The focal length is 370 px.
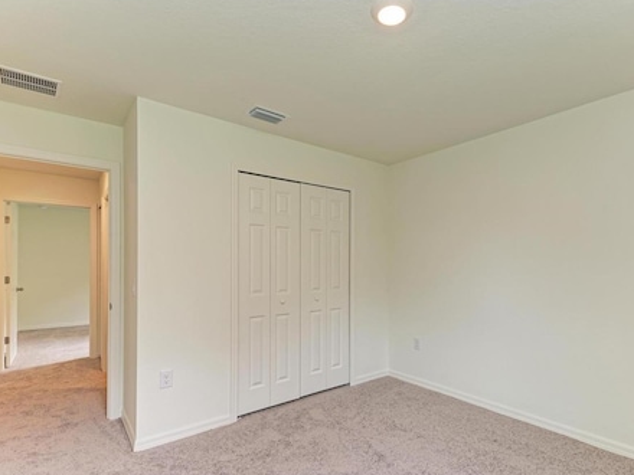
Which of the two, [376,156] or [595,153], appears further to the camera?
[376,156]

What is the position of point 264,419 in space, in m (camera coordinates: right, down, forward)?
(-0.40, 1.47, 2.99)

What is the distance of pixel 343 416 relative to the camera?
9.71ft

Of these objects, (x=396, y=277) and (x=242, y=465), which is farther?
(x=396, y=277)

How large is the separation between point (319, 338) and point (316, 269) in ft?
2.23

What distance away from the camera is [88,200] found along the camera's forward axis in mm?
5024

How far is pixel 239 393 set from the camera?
10.1ft

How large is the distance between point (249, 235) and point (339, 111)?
1.24m

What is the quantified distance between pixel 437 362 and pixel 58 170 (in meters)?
4.61

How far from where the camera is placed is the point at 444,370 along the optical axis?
3.39 m

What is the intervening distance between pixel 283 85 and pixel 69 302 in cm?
757

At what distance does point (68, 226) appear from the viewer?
26.4 ft

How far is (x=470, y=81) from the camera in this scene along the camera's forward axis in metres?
2.25

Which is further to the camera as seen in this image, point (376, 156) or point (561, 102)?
point (376, 156)

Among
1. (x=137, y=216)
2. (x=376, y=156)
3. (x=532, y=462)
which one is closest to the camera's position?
(x=532, y=462)

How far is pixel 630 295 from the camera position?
2179 millimetres

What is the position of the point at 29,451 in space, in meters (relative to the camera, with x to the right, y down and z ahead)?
(-1.87, 1.43, 2.64)

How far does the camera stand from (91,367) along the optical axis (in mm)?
4756

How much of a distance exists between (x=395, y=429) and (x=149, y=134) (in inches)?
109

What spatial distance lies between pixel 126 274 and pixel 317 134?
1.91 metres

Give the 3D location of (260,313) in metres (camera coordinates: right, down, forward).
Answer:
(-0.47, 0.66, 3.27)

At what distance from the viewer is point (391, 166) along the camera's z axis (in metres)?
4.20

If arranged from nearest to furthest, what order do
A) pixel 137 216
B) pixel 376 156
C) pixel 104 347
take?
pixel 137 216
pixel 376 156
pixel 104 347
